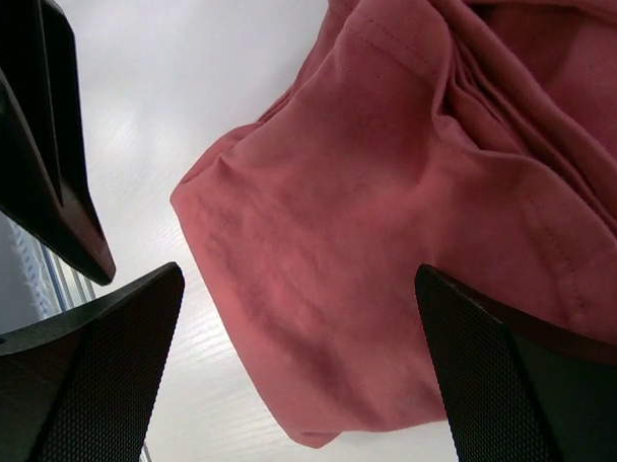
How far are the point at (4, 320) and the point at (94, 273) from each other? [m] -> 0.543 meters
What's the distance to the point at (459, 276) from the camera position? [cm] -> 14.0 centimeters
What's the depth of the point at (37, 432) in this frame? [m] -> 0.071 meters
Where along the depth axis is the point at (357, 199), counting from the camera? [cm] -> 16.3 centimeters
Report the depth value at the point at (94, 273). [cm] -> 11.9 centimeters
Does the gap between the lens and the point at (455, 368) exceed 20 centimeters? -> no
